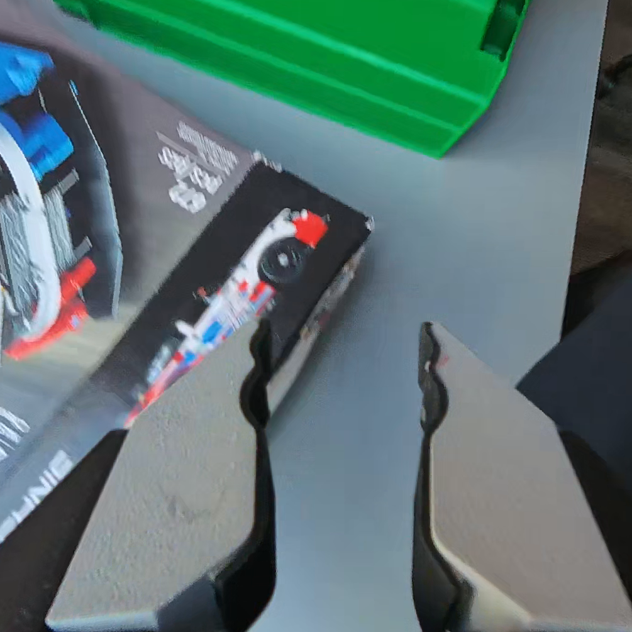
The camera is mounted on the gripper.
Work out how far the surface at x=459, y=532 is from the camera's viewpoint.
Somewhere near 0.069m.
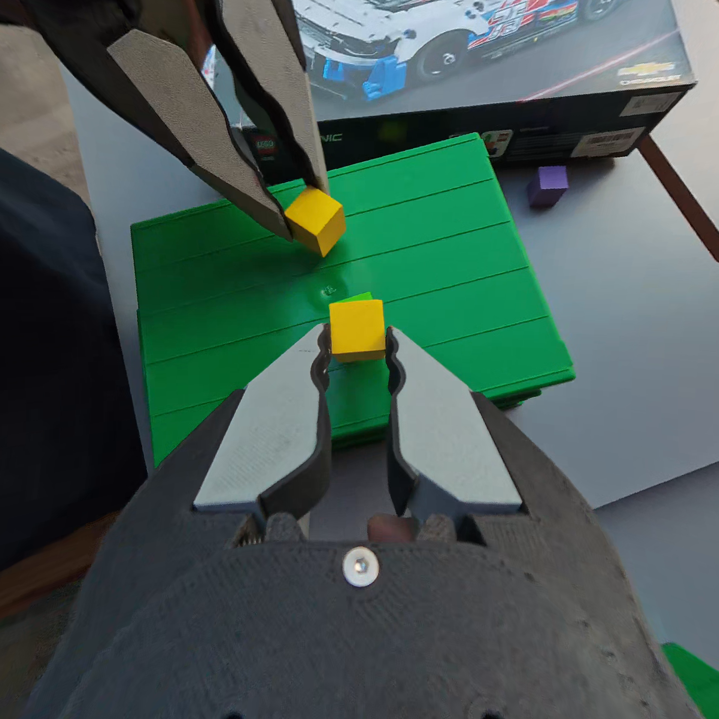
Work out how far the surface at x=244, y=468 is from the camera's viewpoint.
Somewhere near 0.070m.
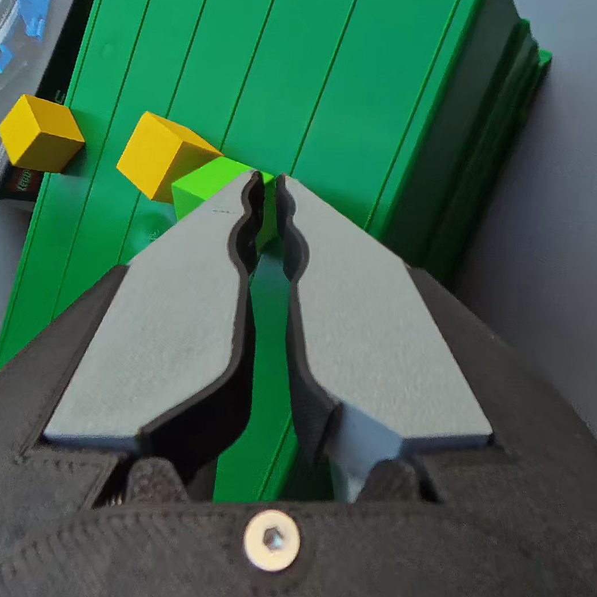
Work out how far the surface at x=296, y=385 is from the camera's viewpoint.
Somewhere near 0.081m.
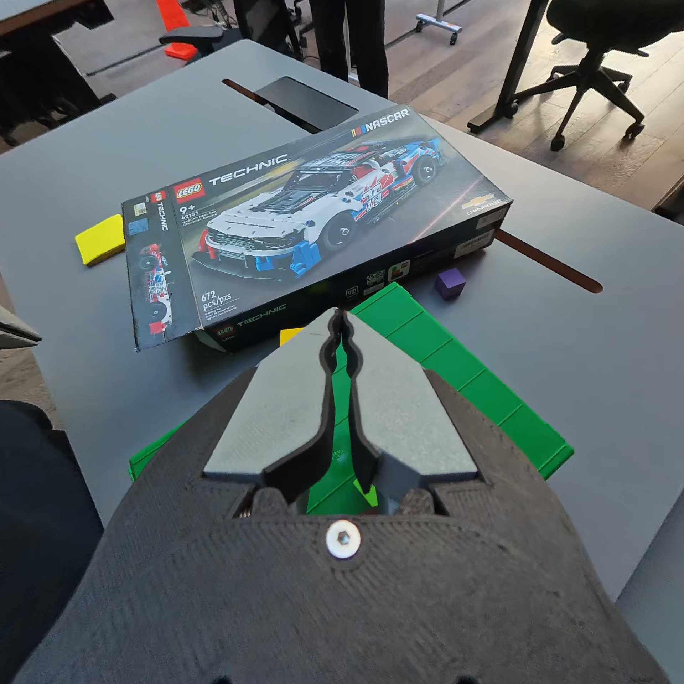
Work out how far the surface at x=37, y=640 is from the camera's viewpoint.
Somewhere near 0.193m.
